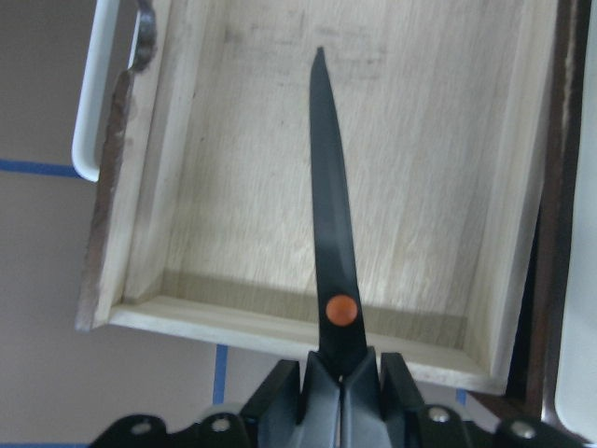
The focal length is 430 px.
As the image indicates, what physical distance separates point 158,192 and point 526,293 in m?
0.232

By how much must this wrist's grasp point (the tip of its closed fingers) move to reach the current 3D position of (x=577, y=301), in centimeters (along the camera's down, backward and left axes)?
(-2.2, -4.2, -11.8)

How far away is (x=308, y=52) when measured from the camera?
303 mm

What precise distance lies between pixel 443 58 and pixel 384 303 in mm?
171

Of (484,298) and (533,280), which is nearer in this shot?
(533,280)

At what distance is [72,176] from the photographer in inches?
14.61

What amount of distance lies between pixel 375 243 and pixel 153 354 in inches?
9.03

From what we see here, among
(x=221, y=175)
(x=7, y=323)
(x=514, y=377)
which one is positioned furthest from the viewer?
(x=7, y=323)

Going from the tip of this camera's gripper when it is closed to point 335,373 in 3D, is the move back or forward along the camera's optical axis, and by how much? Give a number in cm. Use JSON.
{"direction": "back", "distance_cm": 2.4}

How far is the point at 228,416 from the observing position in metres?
0.109

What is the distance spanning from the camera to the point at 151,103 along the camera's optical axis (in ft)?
0.884

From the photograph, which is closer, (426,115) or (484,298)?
(484,298)

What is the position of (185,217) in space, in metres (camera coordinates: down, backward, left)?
(-0.004, -0.317, 0.086)

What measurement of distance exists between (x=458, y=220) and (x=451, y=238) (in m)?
0.013

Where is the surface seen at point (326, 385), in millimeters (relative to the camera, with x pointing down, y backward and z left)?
(51, -135, -8)

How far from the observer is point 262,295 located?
12.14 inches

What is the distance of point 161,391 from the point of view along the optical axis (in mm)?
389

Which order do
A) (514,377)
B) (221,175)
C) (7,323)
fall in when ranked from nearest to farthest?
(514,377) < (221,175) < (7,323)

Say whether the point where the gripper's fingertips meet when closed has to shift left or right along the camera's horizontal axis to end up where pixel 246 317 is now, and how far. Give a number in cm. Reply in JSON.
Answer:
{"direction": "left", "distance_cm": 5.0}

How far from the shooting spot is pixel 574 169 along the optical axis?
8.08 inches

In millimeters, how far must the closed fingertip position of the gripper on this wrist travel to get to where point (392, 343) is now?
134

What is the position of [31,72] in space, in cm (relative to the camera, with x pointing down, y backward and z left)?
(-12.8, -36.3, 22.9)

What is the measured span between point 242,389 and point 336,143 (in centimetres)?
32.5

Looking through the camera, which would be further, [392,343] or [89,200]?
[89,200]

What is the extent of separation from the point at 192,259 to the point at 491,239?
0.205 m

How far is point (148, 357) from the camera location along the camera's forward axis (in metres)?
0.386

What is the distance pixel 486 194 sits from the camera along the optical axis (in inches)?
11.32
